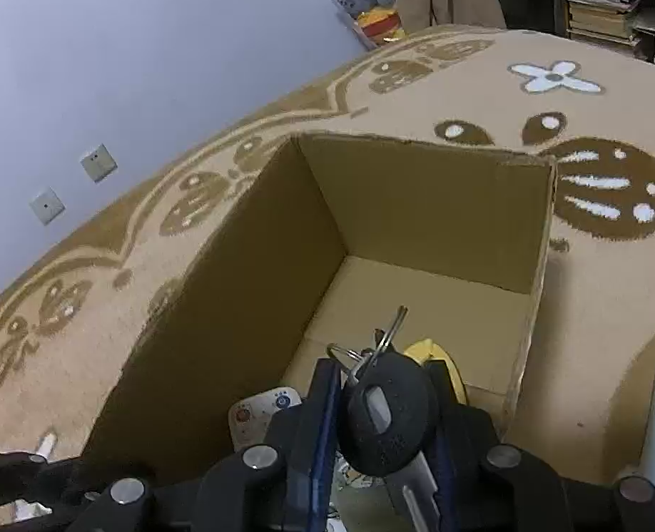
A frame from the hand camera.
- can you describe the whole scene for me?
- a black gripper is holding a key with a black head and a metal ring over an open cardboard box. inside the box there's something yellow and a white item with buttons that looks like a remote. the box sits on a beige and brown cloth with cartoon faces, next to a pale wall with two square wall plates.
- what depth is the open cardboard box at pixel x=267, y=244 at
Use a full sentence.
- The open cardboard box at pixel x=267, y=244 is at a depth of 23.3 centimeters.
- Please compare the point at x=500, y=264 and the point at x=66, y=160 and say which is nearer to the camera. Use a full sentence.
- Of the point at x=66, y=160 and the point at x=500, y=264, the one nearer the lens is the point at x=500, y=264.
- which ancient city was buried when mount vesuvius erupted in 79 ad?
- pompeii was buried by the eruption, along with nearby towns like herculaneum.
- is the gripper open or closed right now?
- closed on a key
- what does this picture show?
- a gripper holding a key above an open box on a patterned beige and brown cloth.
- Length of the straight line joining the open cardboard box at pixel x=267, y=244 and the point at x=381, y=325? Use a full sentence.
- The vector from the open cardboard box at pixel x=267, y=244 to the point at x=381, y=325 has a length of 8.6 centimeters.
